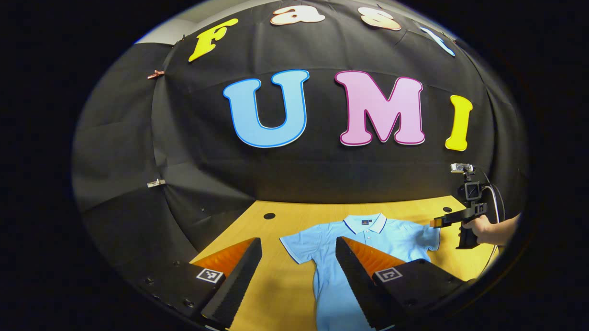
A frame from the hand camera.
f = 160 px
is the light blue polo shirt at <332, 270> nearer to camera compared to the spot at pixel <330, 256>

yes

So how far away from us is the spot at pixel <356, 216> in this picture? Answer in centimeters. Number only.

54

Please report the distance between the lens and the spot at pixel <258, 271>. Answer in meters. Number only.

0.32

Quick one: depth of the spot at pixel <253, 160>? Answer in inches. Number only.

23

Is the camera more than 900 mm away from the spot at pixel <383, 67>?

no

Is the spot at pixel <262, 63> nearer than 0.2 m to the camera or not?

no

